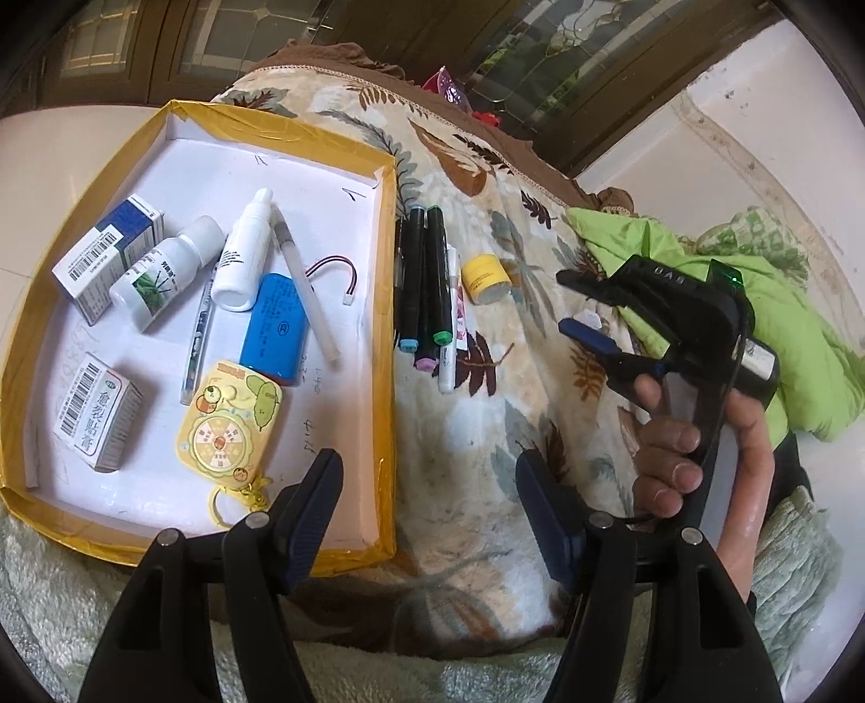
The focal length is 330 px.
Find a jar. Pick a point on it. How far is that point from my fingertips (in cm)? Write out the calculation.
Where the fingertips would meet: pixel (429, 451), depth ≈ 13.1 cm
Jar: pixel (485, 275), depth ≈ 27.4 cm
Ahead = object depth - fingertip depth = 27.4 - 13.1 = 14.3 cm
Right of the fingertips ≈ 4.7 cm
Down from the fingertips ≈ -11.1 cm
Straight-line distance = sqrt(ahead^2 + right^2 + down^2) = sqrt(14.3^2 + 4.7^2 + (-11.1)^2) = 18.7 cm
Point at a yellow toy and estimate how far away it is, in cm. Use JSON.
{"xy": [228, 421], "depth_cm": 13.7}
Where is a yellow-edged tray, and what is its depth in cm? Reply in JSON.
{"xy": [386, 325], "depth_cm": 18.8}
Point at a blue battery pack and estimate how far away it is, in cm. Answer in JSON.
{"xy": [279, 325], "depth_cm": 17.2}
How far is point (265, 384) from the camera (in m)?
0.15
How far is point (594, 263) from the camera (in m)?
0.46
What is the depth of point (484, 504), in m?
0.22
